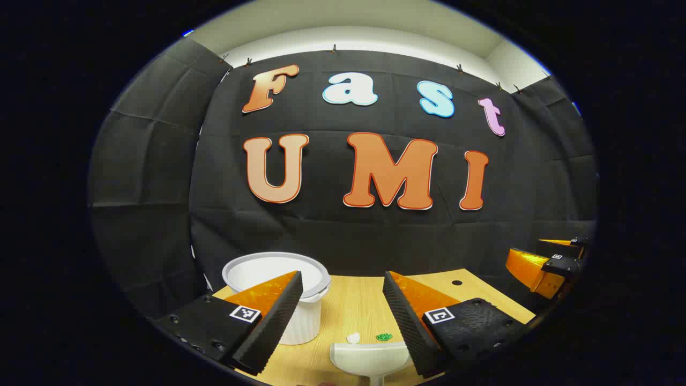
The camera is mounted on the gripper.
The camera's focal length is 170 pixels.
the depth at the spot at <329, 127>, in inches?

24.7 in

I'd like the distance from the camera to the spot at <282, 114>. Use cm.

63.6 cm

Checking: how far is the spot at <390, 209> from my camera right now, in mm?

632 mm

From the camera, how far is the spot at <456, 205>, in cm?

59.3 cm

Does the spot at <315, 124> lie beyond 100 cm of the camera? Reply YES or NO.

NO

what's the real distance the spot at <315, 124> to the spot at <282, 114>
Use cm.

16.9 cm

